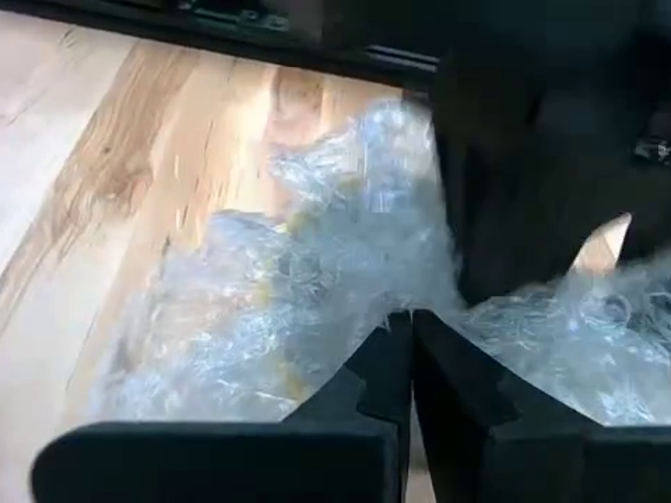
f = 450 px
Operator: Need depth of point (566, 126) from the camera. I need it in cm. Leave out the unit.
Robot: 7.9
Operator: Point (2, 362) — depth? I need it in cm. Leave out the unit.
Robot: 18.5
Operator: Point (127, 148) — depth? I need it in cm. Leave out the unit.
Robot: 25.7
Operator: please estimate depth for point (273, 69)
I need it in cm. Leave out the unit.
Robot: 31.8
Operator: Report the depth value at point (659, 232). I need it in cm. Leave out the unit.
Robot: 12.1
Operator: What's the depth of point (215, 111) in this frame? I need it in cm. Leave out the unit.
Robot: 28.5
